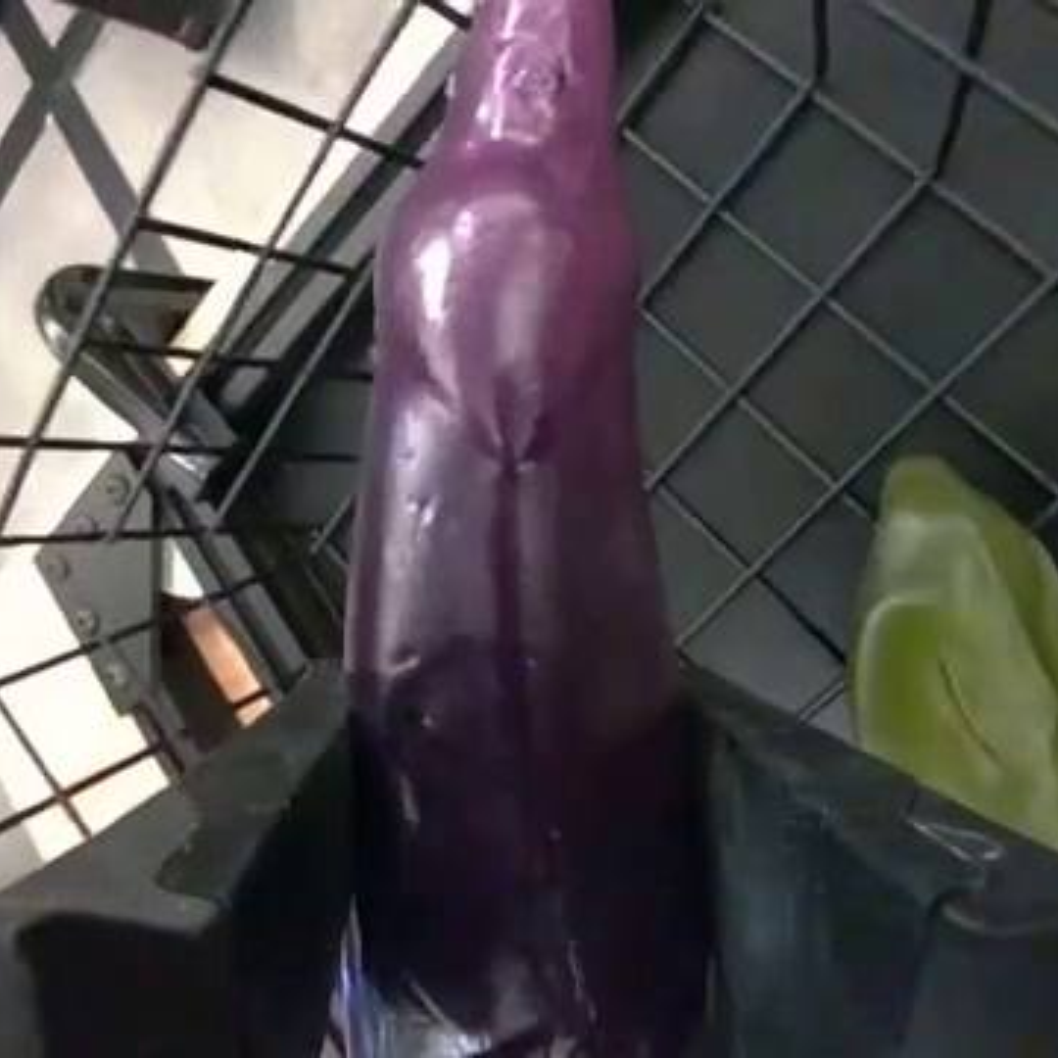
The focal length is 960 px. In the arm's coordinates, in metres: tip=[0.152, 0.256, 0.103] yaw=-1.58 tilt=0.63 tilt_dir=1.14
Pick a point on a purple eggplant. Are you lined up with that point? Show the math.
Purple eggplant: at (506, 530)
Where the gripper would land if lowered straight down: (516, 703)
Gap right in the image ≈ 0.012 m
Gap up in the image ≈ 0.022 m
Image right, in the arm's axes = (cos(yaw), sin(yaw)) = (cos(-1.58), sin(-1.58)) = (-0.009, -1.000)
Image up, in the arm's axes = (-sin(yaw), cos(yaw)) = (1.000, -0.009)
Move = gap right × image right + gap up × image up = 0.012 × (-0.009, -1.000) + 0.022 × (1.000, -0.009) = (0.022, -0.012) m
Target = tip + move = (0.152, 0.256) + (0.022, -0.012) = (0.174, 0.244) m
Distance to move = √(0.022² + (-0.012)²) = 0.025 m
Lined up (within 0.02 m)? 0.025 ≥ 0.02, so no
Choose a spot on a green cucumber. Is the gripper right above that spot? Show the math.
Green cucumber: at (994, 692)
Where the gripper would land if lowered straight down: (516, 703)
Gap right in the image ≈ 0.043 m
Gap up in the image ≈ -0.011 m
Image right, in the arm's axes = (cos(yaw), sin(yaw)) = (cos(-1.58), sin(-1.58)) = (-0.009, -1.000)
Image up, in the arm's axes = (-sin(yaw), cos(yaw)) = (1.000, -0.009)
Move = gap right × image right + gap up × image up = 0.043 × (-0.009, -1.000) + (-0.011) × (1.000, -0.009) = (-0.011, -0.043) m
Target = tip + move = (0.152, 0.256) + (-0.011, -0.043) = (0.141, 0.213) m
Distance to move = √((-0.011)² + (-0.043)²) = 0.044 m
Lined up (within 0.02 m)? 0.044 ≥ 0.02, so no
